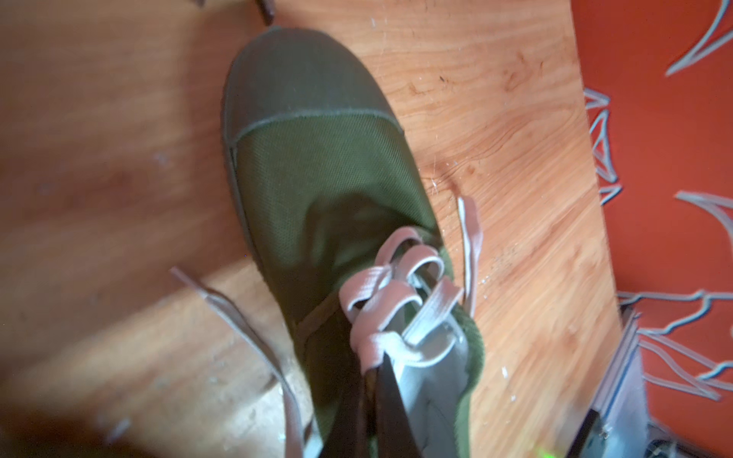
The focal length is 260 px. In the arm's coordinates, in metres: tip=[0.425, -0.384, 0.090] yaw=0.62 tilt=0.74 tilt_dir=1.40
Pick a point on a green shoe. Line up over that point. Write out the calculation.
Green shoe: pixel (294, 139)
Where the gripper would land: (309, 315)
Error right in the picture ≈ -0.019 m
Error up in the picture ≈ 0.085 m
Picture right, in the arm's axes = (cos(yaw), sin(yaw)) = (cos(0.62), sin(0.62)) = (0.814, 0.581)
Picture up, in the arm's axes = (-sin(yaw), cos(yaw)) = (-0.581, 0.814)
Move = error right × picture right + error up × picture up = -0.019 × (0.814, 0.581) + 0.085 × (-0.581, 0.814) = (-0.065, 0.058) m
Goal = tip + move = (0.425, -0.384) + (-0.065, 0.058) = (0.360, -0.326) m
Length of the move = √((-0.065)² + 0.058²) = 0.087 m
Lined up already (within 0.02 m)? 0.087 ≥ 0.02, so no
